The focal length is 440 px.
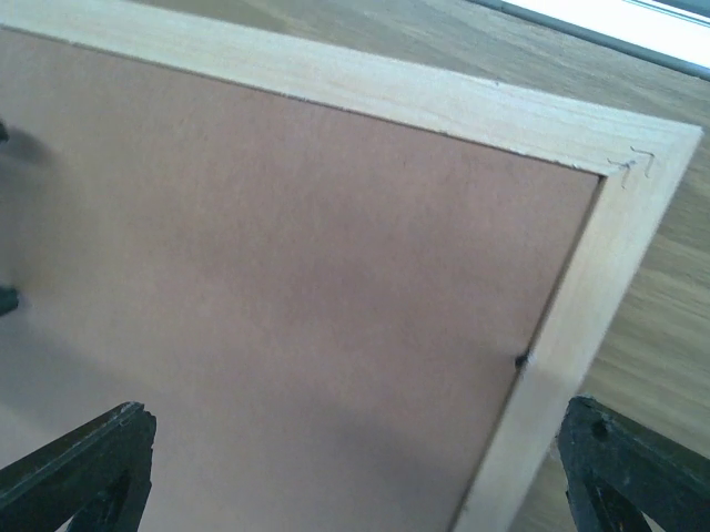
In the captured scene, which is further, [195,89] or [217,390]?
[217,390]

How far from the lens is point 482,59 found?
14.9 cm

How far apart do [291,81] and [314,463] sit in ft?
0.577

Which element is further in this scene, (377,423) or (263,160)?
(377,423)

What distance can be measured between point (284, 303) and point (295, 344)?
0.066ft

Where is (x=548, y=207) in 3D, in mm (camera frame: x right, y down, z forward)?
(68, -22, 151)

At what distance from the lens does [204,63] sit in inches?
6.38

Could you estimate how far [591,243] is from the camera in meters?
0.148

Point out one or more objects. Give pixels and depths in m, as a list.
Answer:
- plain brown backing board (277, 277): 0.188 m

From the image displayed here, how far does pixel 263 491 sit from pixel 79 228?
0.165 meters

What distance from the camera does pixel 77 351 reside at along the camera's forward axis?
236 millimetres

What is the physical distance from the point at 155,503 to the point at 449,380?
202mm

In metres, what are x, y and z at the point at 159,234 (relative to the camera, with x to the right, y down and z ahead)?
(-0.087, -0.016, 0.194)

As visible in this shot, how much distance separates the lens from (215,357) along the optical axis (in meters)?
0.209

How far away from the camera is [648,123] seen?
12.9cm

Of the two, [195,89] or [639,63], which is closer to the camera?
[639,63]

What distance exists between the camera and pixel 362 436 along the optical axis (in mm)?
203

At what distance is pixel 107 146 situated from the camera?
188mm
